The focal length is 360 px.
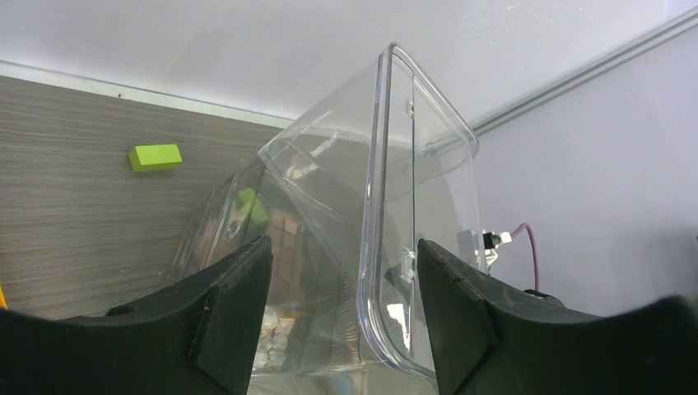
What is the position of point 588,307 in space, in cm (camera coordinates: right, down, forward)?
(57.1, 25.6, 83.9)

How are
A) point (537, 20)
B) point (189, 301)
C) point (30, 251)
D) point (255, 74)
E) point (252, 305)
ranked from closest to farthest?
point (189, 301)
point (252, 305)
point (30, 251)
point (255, 74)
point (537, 20)

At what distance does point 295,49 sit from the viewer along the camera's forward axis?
0.498m

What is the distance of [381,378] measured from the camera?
23.11 inches

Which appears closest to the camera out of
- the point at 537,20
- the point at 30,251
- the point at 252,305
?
the point at 252,305

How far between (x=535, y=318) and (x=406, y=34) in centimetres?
55.3

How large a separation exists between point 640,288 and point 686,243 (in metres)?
0.129

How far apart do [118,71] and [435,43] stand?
461 millimetres

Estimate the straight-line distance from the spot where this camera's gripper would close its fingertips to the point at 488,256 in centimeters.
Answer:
39.1

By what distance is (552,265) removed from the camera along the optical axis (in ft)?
2.917

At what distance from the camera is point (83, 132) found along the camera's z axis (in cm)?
39.7

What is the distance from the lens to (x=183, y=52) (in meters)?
0.439

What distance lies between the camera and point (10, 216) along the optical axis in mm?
327

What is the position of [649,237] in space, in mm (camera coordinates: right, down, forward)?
(658, 82, 770)

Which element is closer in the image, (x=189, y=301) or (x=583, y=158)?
(x=189, y=301)

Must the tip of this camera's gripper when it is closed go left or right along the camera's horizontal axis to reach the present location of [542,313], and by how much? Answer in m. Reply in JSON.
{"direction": "right", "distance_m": 0.040}

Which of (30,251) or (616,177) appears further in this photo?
(616,177)

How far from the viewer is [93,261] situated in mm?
359

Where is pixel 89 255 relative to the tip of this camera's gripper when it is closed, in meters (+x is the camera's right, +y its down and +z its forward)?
(-0.262, 0.039, 0.209)

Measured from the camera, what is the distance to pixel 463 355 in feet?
0.289

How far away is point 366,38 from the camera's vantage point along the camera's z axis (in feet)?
1.707

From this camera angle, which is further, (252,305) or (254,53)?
(254,53)

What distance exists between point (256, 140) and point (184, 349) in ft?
1.766

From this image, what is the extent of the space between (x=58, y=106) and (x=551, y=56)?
85.1cm

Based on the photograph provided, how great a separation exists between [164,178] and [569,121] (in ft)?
2.958

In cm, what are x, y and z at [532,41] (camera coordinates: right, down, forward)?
(34.7, -29.9, 66.6)

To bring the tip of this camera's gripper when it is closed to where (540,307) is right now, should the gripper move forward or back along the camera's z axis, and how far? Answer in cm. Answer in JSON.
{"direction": "back", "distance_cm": 7.6}
